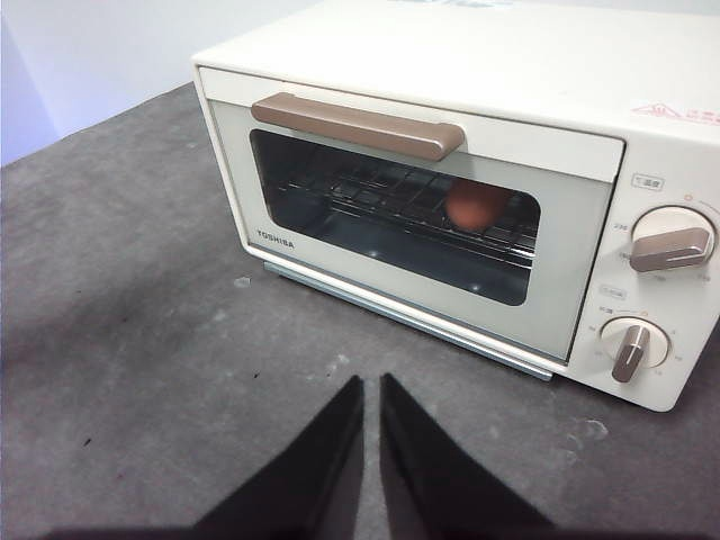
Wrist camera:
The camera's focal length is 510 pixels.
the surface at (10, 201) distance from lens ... 61.2 cm
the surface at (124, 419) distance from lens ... 36.3 cm
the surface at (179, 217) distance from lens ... 56.6 cm
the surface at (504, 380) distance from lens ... 37.2 cm
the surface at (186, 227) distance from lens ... 54.9 cm
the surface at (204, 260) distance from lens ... 50.5 cm
